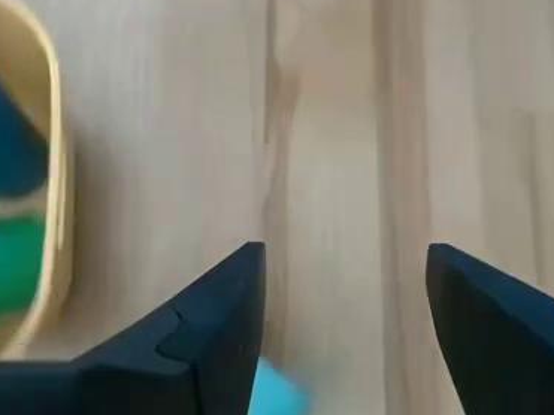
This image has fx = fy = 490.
The range from the camera to the point at x=162, y=158 is 18 cm.
Looking through the camera, the point at x=436, y=270 is about 10 cm away.
The depth at the point at x=420, y=39 is 21 cm.
Measured from the camera, the farther of the point at x=144, y=230 and the point at x=254, y=351 is the point at x=144, y=230.
The point at x=453, y=191 sits 20 cm from the camera.
The point at x=436, y=270 lies at a distance from the point at x=453, y=191 of about 11 cm.
From where the picture was taken, the point at x=3, y=296 is about 14 cm away.
The vector from the point at x=254, y=351 to the point at x=3, y=296 has a length of 8 cm.
